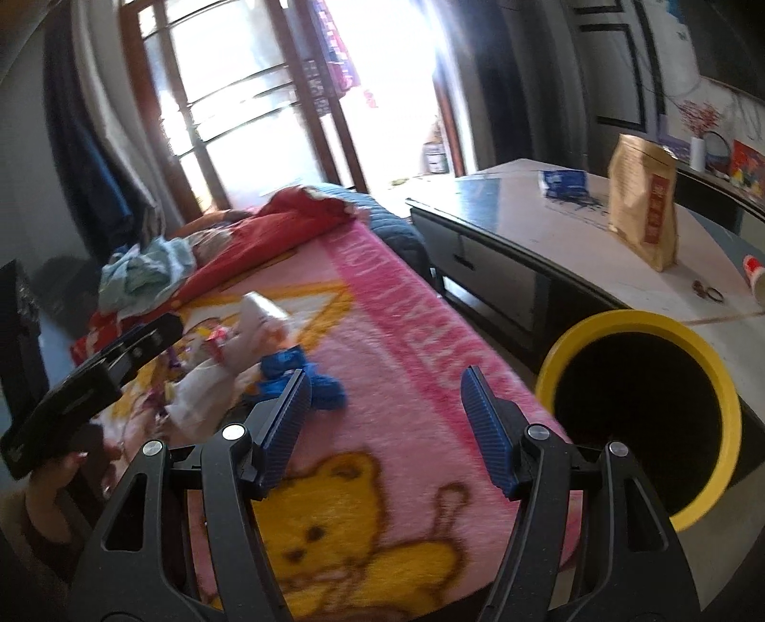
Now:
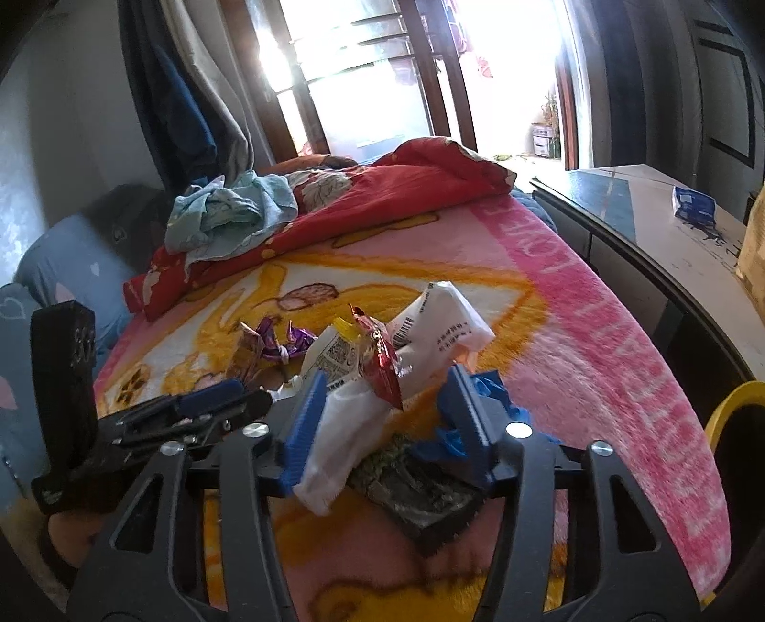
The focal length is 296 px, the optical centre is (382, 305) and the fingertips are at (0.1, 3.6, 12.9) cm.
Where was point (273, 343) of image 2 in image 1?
[177, 359]
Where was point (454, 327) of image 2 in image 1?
[258, 319]
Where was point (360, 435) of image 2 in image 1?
[216, 389]
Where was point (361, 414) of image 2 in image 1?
[216, 376]
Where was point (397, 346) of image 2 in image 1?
[231, 337]
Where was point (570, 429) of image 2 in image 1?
[356, 374]
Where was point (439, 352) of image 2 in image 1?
[254, 337]
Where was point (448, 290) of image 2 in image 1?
[250, 297]
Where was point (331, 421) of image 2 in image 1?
[196, 380]
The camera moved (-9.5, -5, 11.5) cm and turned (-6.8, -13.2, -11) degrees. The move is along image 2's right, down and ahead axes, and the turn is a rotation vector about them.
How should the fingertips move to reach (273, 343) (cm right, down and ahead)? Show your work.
Match in image 1: (177, 359)
Lens distortion: noticeable, but triangulation still works here
With the camera's turn undone = (177, 359) rotated by (6.8, 13.2, 11) degrees = (264, 290)
Shift in y = 290 - 343 = -53 px
Pixels from centre = 290 - 305 = -15 px
Depth = (focal length × move down - pixels from centre × move ahead) / shift = (296 × (-5) - (-15) × 11.5) / (-53) = (-1480 - (-172.5)) / (-53) = -1307.5 / (-53) = 24.7 cm
Right of the camera ≈ -9.6 cm
Down from the camera ≈ 3.4 cm
Offset = (right, down, depth) - fingertips = (-9.6, 3.4, 24.7) - (0.1, 3.6, 12.9) = (-9.7, -0.2, 11.8) cm
Would the fingertips close on that exact spot? no
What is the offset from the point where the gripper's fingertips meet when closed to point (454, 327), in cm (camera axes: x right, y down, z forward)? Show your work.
Match in image 1: (258, 319)
Lens distortion: too large to triangulate
Depth ≈ 17.4 cm
Right of the camera ≈ 4.4 cm
Down from the camera ≈ 1.4 cm
Offset = (right, down, depth) - fingertips = (4.4, 1.4, 17.4) - (0.1, 3.6, 12.9) = (4.3, -2.2, 4.5) cm
Would the fingertips close on that exact spot? no
